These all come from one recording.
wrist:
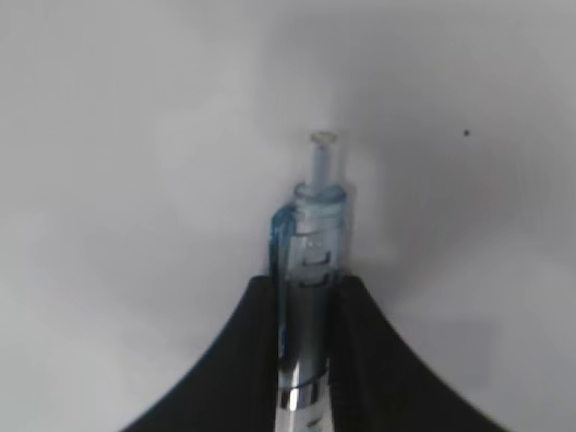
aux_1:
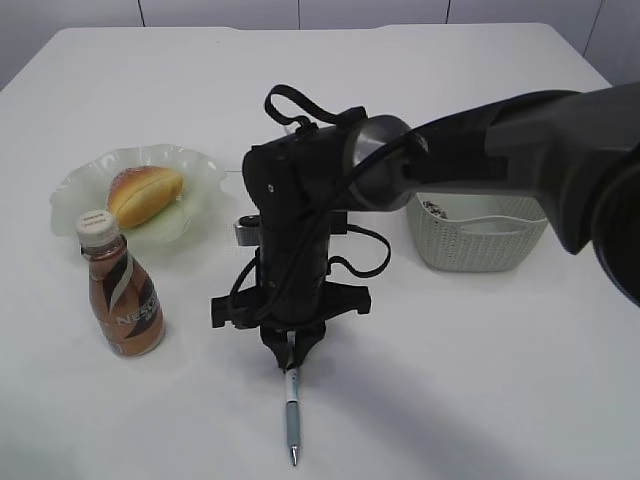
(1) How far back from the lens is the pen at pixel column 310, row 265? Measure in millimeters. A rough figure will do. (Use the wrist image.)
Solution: Approximately 112 mm.
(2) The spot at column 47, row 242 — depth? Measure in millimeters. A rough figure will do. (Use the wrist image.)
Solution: Approximately 127 mm.
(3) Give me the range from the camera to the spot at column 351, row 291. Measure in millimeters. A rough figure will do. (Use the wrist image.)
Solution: Approximately 109 mm.
